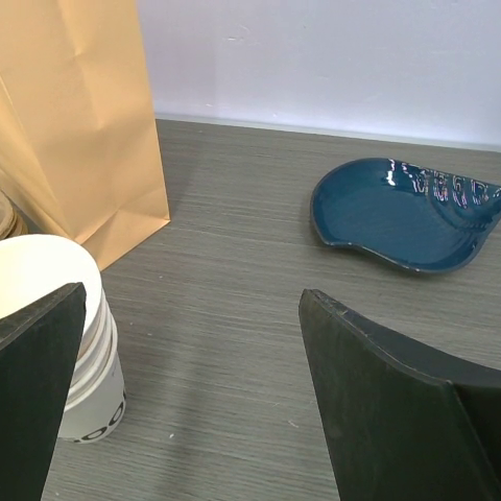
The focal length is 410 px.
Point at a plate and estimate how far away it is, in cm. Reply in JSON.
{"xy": [427, 219], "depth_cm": 43.1}
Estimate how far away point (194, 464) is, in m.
0.304
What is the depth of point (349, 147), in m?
0.528
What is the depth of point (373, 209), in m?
0.443
